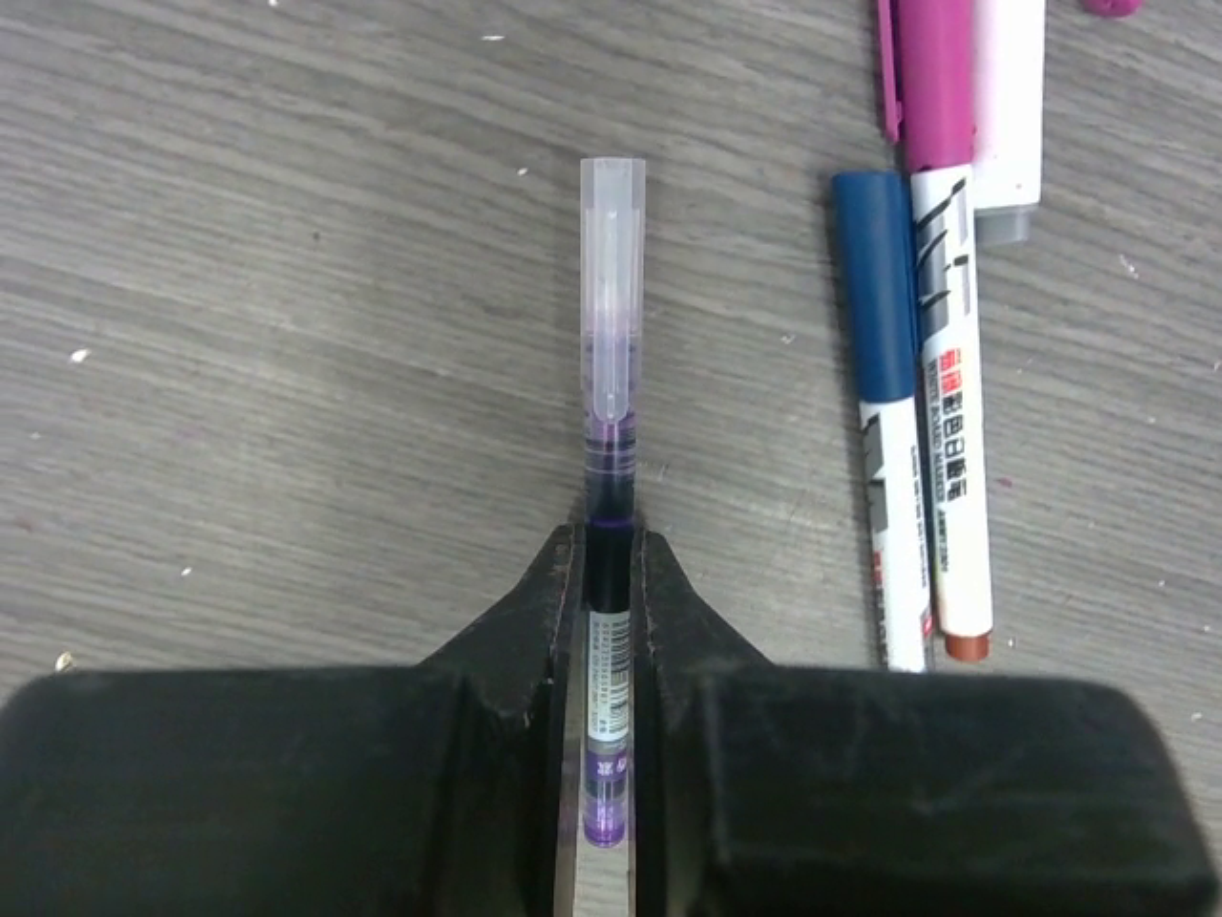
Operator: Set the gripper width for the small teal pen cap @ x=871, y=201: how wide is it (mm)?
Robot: 12 millimeters
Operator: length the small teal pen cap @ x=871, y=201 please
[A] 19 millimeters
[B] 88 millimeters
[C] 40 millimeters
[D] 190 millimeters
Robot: C
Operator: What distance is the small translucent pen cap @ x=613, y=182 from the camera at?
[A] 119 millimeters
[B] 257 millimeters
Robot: A
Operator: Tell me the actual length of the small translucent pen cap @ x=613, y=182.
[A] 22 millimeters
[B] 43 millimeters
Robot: B
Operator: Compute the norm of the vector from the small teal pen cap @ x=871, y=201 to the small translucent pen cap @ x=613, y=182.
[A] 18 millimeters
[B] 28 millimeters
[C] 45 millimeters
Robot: C
